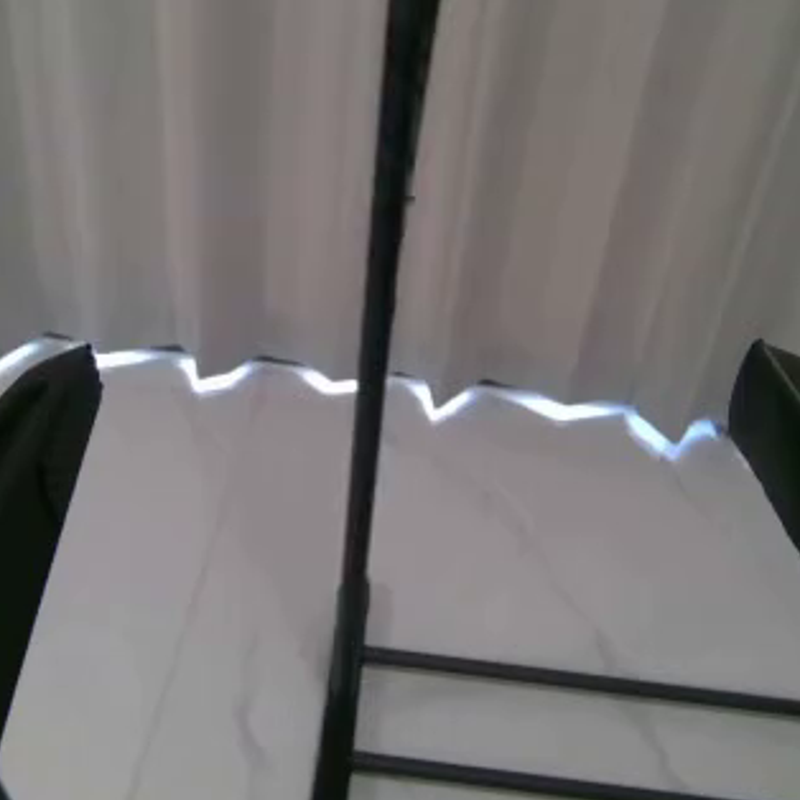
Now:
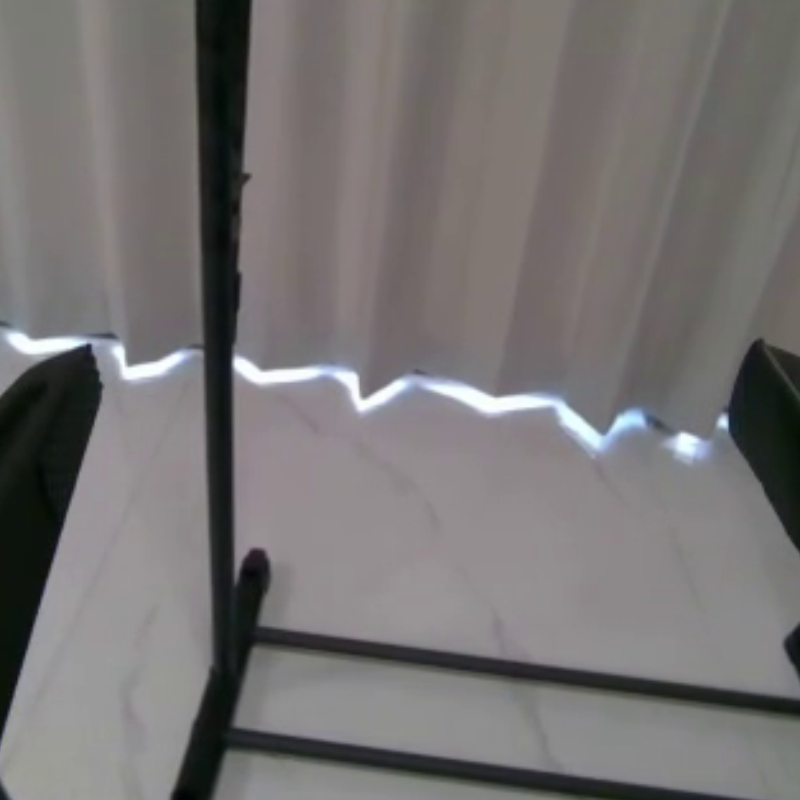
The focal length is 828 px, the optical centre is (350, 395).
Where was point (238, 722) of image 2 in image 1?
[358, 745]
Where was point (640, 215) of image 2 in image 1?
[722, 226]
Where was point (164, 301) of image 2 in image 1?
[233, 315]
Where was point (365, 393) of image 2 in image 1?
[437, 403]
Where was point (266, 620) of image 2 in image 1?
[372, 640]
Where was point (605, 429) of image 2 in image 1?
[677, 437]
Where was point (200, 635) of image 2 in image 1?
[307, 656]
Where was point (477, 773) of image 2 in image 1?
[604, 794]
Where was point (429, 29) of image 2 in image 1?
[515, 41]
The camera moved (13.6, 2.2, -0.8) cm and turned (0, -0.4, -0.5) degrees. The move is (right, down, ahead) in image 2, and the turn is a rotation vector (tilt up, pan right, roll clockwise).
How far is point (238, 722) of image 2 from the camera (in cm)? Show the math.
Same point in image 1: (358, 745)
Lens distortion: small
With the camera's turn undone = (358, 745) rotated by (0, 0.4, 0.5) degrees = (361, 745)
Disparity in x = 361 − 238 = 123 px
Pixels from centre = 361 − 350 = 11 px
Depth = (focal length × move right − pixels from centre × move ahead) ÷ disparity = (828 × 13.6 − 11 × (-0.8)) ÷ 123 = (11260.8 − (-8.8)) ÷ 123 = 11269.6 ÷ 123 = 91.6 cm
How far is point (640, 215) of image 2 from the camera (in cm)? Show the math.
Same point in image 1: (722, 226)
Lens distortion: small
With the camera's turn undone = (722, 226) rotated by (0, 0.4, 0.5) degrees = (730, 229)
Disparity in x = 730 − 640 = 90 px
Pixels from centre = 730 − 350 = 380 px
Depth = (focal length × move right − pixels from centre × move ahead) ÷ disparity = (828 × 13.6 − 380 × (-0.8)) ÷ 90 = (11260.8 − (-304)) ÷ 90 = 11564.8 ÷ 90 = 128.5 cm
